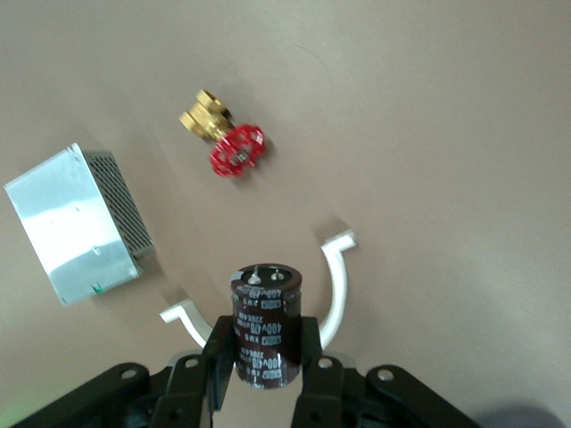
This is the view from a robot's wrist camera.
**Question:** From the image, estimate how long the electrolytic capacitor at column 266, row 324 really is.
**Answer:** Approximately 0.05 m.

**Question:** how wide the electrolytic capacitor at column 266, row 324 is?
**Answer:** Approximately 0.03 m.

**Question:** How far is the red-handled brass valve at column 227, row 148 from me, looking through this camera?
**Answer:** Approximately 0.27 m.

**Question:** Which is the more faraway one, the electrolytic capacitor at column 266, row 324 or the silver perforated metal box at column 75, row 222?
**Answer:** The silver perforated metal box.

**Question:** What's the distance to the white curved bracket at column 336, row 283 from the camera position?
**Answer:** Approximately 0.29 m.

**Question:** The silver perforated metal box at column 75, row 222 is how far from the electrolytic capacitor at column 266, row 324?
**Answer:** Approximately 0.26 m.

